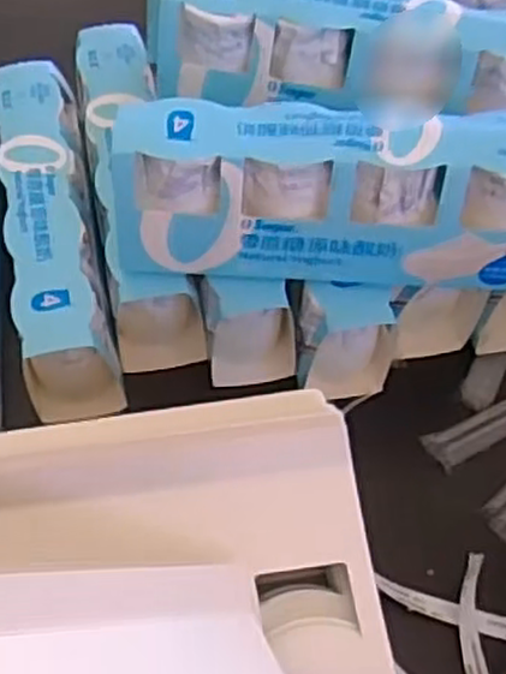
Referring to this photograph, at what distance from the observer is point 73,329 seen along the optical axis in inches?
21.72

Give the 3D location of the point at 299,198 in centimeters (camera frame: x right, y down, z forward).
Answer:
(2.7, -8.1, 52.0)

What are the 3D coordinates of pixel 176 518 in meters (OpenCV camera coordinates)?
(-0.044, 0.103, 0.479)

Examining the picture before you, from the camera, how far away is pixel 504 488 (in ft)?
1.963

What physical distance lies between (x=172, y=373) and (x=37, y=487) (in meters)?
0.193

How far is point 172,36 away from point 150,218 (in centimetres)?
14.0

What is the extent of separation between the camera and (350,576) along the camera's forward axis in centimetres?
45.9

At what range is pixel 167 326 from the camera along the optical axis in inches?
24.98

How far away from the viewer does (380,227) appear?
0.531m

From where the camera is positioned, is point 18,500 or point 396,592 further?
point 396,592

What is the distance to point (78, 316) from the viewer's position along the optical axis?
55.5 centimetres

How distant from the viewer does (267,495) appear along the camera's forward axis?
478 millimetres

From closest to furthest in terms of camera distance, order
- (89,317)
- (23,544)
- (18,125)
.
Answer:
(23,544) < (89,317) < (18,125)

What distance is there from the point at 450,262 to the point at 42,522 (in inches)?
11.56

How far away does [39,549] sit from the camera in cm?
47.4

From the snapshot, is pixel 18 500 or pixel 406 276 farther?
pixel 406 276

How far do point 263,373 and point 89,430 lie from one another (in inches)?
6.88

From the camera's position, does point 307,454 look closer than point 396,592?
Yes

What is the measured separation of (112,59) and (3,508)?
1.233 ft

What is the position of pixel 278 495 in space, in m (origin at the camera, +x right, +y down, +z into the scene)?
(0.014, 0.089, 0.478)

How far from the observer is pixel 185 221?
531 millimetres

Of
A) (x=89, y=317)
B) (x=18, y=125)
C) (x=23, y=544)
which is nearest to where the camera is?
(x=23, y=544)

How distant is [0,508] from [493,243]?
33.2cm
